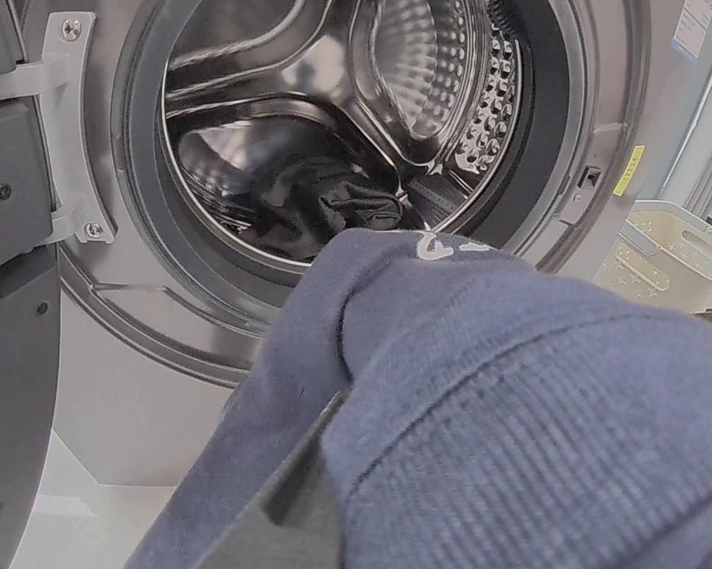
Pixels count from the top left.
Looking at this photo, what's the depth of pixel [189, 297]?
Depth: 0.246 m.
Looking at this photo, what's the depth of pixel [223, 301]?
Depth: 0.252 m.
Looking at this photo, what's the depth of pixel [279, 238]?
Depth: 0.363 m.
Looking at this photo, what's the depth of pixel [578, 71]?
Depth: 0.196 m.
